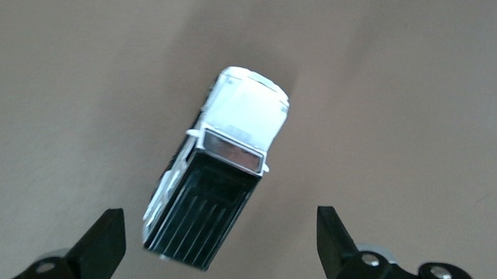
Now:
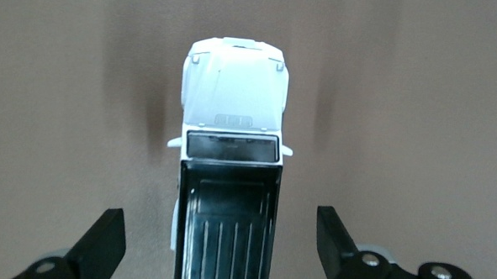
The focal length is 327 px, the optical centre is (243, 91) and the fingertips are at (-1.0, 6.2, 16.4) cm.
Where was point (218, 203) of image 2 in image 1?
[210, 186]
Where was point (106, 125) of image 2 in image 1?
[141, 103]
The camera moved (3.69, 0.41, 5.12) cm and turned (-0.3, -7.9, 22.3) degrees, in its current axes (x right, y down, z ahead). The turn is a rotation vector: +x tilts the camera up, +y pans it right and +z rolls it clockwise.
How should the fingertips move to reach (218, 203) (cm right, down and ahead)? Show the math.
Match in image 1: (210, 186)
Lens distortion: small
Corrected for the turn = (210, 186) rotated by (0.3, 7.9, -22.3) degrees = (292, 181)
Shift in x = 292 - 218 = 74 px
Pixels from centre = 292 - 243 = 49 px
Depth = (focal length * move right - pixels from centre * move ahead) / shift = (327 * 3.69 - 49 * 5.12) / 74 = (1206.63 - 250.88) / 74 = 955.75 / 74 = 12.9 cm
Right of the camera = (x - centre x) * depth / focal length = (218 - 243) * 12.9 / 327 = -1.0 cm
Down from the camera = (y - centre y) * depth / focal length = (203 - 91) * 12.9 / 327 = 4.4 cm
From the fingertips = (right, down, depth) - fingertips = (-1.0, 4.4, 12.9) - (-1.0, 6.2, 16.4) = (0.0, -1.8, -3.5) cm
Would closing now pinch that exact spot? no
